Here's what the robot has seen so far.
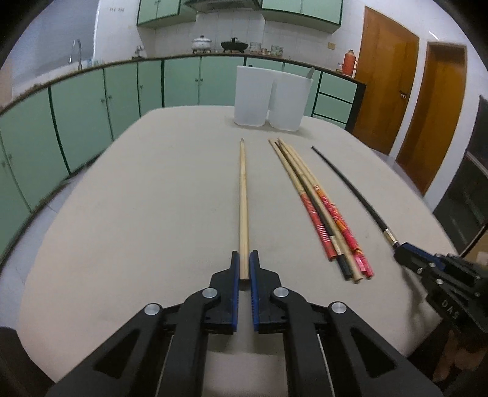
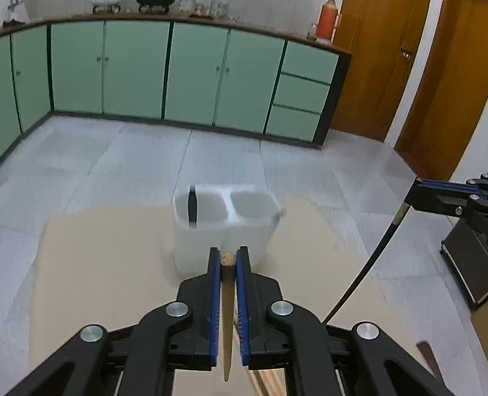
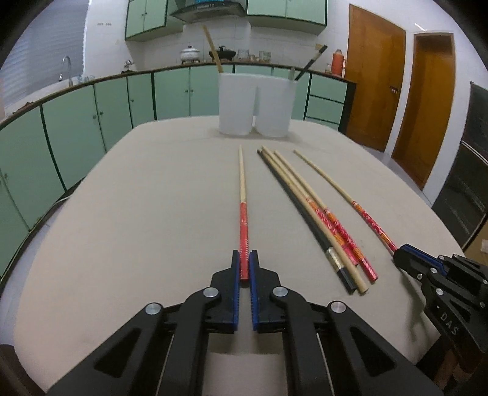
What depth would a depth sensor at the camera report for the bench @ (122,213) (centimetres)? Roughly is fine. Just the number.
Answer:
16
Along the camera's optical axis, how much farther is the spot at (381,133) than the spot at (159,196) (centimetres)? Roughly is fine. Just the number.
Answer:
175
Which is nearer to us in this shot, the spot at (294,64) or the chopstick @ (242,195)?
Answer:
chopstick @ (242,195)
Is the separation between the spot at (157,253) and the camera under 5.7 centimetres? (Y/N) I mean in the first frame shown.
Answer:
N.
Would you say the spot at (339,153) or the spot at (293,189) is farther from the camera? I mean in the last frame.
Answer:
spot at (339,153)
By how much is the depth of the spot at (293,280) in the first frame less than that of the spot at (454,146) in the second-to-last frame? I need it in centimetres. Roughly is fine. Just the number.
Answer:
169
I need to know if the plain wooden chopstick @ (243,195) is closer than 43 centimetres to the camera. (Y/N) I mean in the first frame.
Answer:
Y.
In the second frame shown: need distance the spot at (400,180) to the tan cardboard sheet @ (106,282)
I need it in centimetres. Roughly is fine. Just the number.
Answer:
222
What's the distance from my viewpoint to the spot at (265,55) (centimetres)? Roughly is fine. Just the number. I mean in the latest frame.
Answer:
137
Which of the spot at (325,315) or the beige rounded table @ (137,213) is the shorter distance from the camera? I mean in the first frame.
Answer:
spot at (325,315)
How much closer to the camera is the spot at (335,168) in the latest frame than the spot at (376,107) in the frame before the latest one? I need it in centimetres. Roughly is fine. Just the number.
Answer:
211
